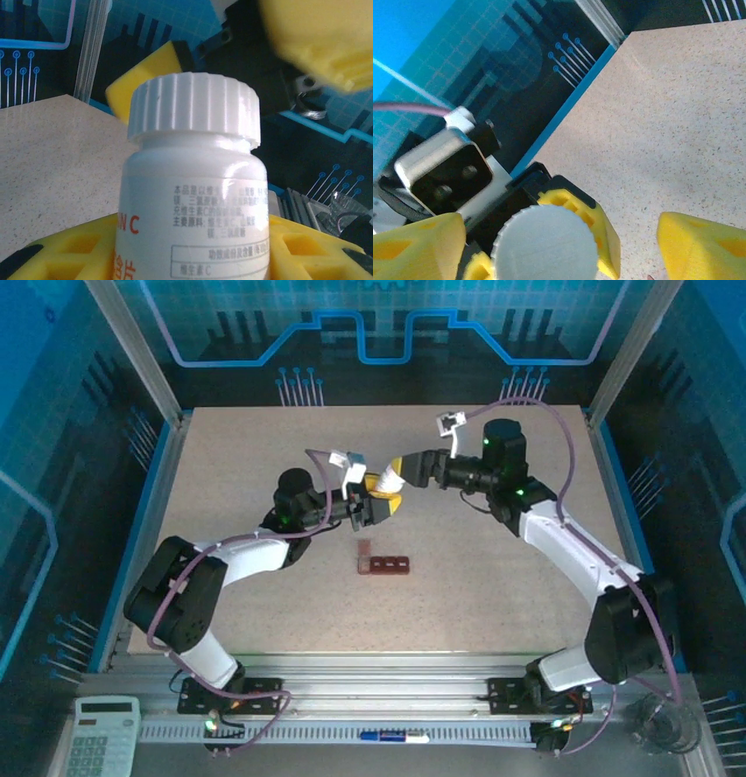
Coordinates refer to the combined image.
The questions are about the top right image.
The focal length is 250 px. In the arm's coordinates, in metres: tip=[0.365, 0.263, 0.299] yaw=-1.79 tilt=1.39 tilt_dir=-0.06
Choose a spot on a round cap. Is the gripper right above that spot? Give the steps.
Round cap: pixel (545, 244)
Where the gripper would land: (569, 230)
Error right in the image ≈ -0.008 m
Error up in the image ≈ -0.004 m
Image right, in the arm's axes = (cos(yaw), sin(yaw)) = (cos(-1.79), sin(-1.79)) = (-0.217, -0.976)
Image up, in the arm's axes = (-sin(yaw), cos(yaw)) = (0.976, -0.217)
Move = error right × image right + error up × image up = -0.008 × (-0.217, -0.976) + (-0.004) × (0.976, -0.217) = (-0.002, 0.009) m
New position = tip + move = (0.365, 0.263) + (-0.002, 0.009) = (0.363, 0.272) m
Length of the move = √((-0.002)² + 0.009²) = 0.009 m
Lined up (within 0.02 m)? 0.009 < 0.02, so yes
